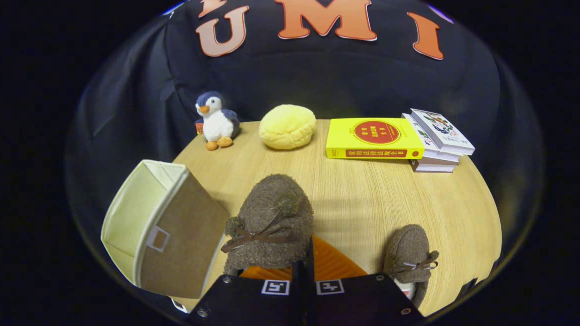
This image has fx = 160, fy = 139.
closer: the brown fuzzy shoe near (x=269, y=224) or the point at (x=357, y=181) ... the brown fuzzy shoe near (x=269, y=224)
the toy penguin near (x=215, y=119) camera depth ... 510 mm
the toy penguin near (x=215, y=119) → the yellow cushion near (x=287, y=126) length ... 269 mm
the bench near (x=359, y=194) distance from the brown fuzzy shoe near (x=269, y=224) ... 268 mm
